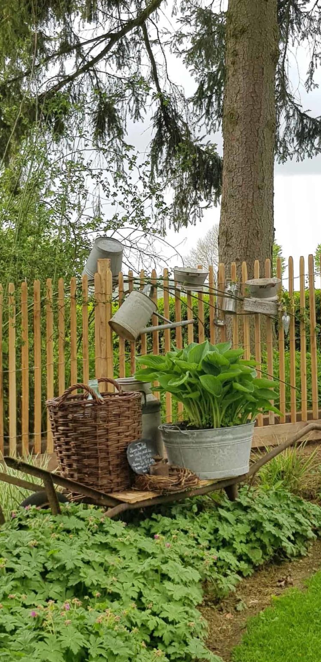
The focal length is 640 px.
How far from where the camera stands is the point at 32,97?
8.09 meters

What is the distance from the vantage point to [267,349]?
18.7ft

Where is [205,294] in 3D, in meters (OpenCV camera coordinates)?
(0.40, -0.32, 5.60)

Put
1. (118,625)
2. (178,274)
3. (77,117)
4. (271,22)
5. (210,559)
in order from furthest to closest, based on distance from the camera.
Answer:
(77,117), (271,22), (178,274), (210,559), (118,625)

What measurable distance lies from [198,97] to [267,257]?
378cm

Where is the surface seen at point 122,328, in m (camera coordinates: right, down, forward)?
(-0.27, -0.02, 4.45)

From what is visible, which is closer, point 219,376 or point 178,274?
point 219,376

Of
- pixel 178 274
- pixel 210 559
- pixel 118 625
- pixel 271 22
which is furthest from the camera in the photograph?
pixel 271 22

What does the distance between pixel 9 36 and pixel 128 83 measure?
1.61m

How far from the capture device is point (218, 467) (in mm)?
3444

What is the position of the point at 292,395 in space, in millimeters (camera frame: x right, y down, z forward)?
(1218, 590, 5893)

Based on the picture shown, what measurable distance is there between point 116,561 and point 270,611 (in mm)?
785

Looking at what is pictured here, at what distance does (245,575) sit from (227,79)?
210 inches

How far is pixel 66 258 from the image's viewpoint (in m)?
5.73

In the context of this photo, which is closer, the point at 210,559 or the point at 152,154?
the point at 210,559

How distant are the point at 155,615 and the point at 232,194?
196 inches

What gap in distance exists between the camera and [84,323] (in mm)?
4797

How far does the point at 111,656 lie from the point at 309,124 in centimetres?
905

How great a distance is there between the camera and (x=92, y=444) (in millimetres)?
3152

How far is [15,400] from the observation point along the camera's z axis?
478 cm

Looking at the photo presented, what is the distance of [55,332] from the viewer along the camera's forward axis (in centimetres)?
549

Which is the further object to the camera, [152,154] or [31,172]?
[152,154]

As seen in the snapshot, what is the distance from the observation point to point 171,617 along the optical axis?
7.67ft
